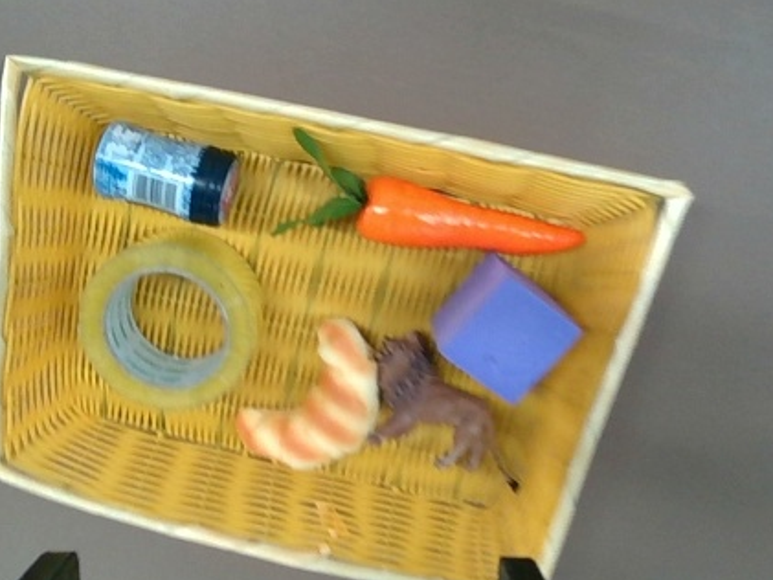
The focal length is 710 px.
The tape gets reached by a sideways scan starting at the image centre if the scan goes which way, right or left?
Left
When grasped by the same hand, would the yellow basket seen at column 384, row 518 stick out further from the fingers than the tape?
Yes
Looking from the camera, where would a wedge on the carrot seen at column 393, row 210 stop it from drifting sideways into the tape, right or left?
Left
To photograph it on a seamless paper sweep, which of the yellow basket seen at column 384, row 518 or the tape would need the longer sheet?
The yellow basket
